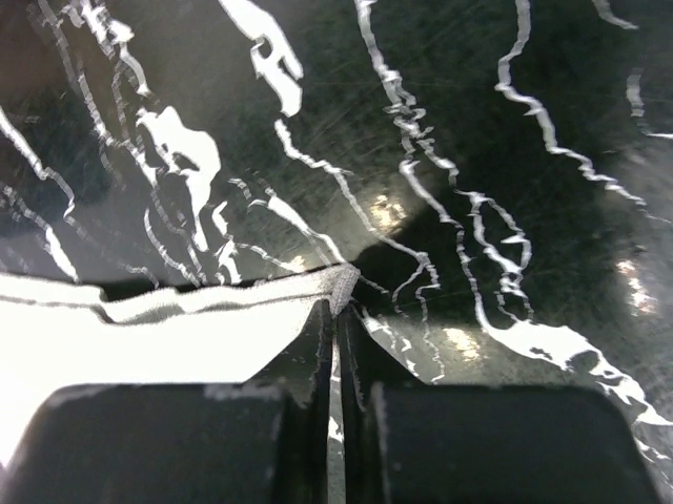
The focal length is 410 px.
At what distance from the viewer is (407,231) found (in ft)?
0.42

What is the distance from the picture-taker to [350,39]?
0.11 metres

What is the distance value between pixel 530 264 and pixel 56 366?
0.31 metres

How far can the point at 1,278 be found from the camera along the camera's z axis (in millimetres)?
261

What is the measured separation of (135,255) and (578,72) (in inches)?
7.40

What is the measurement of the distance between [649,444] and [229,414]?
145 millimetres

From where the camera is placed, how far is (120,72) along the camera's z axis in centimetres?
15.2

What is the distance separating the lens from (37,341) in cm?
27.4

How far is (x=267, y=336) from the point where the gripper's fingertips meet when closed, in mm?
39

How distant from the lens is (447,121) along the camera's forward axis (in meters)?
0.11

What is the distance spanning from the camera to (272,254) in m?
0.16

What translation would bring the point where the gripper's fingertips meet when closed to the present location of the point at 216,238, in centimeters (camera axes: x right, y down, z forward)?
(-4.9, -2.7, 1.8)

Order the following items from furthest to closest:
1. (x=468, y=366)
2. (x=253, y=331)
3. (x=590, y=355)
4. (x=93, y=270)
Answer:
(x=93, y=270)
(x=253, y=331)
(x=468, y=366)
(x=590, y=355)

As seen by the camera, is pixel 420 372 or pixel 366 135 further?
pixel 420 372

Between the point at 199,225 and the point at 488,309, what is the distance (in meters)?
0.12

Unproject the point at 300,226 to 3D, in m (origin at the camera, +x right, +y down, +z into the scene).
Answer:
(-0.014, -0.011, 0.146)

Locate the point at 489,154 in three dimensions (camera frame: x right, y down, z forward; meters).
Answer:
(0.040, -0.027, 0.110)

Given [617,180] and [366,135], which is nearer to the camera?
[617,180]

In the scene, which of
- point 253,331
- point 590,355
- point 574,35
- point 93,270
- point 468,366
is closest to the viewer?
point 574,35

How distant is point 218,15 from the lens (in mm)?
126

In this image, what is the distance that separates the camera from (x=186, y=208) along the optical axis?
0.17 metres

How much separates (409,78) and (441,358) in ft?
0.30

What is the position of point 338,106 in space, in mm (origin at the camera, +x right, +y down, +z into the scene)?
(-1, -45, 122)

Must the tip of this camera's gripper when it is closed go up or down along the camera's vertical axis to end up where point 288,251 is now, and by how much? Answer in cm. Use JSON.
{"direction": "up", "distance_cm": 2.1}

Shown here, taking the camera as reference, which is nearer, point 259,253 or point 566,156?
point 566,156

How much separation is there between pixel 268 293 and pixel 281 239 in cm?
2.6

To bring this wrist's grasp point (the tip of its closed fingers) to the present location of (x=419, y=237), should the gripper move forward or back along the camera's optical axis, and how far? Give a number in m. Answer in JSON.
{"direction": "back", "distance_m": 0.021}
